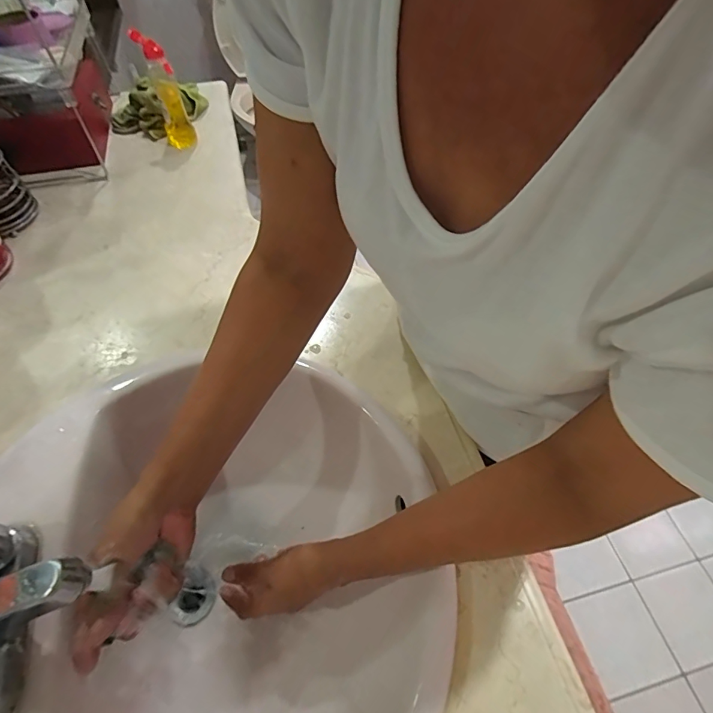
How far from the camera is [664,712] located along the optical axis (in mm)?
989

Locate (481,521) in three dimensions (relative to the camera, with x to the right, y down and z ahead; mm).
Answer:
(91, 119, 306)

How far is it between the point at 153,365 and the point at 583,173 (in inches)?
19.50

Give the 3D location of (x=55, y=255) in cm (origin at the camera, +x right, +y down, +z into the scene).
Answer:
(-44.7, -15.1, 65.0)

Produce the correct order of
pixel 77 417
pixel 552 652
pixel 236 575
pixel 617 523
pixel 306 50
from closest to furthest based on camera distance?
pixel 306 50 < pixel 617 523 < pixel 552 652 < pixel 236 575 < pixel 77 417

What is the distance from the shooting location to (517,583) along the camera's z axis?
15.05 inches

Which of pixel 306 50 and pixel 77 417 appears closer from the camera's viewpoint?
pixel 306 50

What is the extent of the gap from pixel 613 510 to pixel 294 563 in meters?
0.267

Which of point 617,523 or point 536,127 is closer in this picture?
point 536,127

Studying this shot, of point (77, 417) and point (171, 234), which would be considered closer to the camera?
point (77, 417)

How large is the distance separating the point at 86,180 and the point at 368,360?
0.624 metres

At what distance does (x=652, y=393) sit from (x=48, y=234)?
2.666 feet

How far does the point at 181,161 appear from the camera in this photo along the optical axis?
0.808 m

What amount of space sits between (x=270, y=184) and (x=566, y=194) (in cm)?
22.1

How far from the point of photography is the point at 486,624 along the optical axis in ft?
1.197

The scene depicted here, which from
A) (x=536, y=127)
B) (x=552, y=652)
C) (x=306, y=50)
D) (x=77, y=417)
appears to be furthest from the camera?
(x=77, y=417)

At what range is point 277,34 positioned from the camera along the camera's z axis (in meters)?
0.227

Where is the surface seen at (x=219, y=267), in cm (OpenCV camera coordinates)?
(-20.0, -13.1, 63.4)

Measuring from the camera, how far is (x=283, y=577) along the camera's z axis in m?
0.385

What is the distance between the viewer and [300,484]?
0.537m

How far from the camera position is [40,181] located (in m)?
0.736

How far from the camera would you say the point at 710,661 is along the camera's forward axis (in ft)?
3.410

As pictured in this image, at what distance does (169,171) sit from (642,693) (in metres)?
1.546
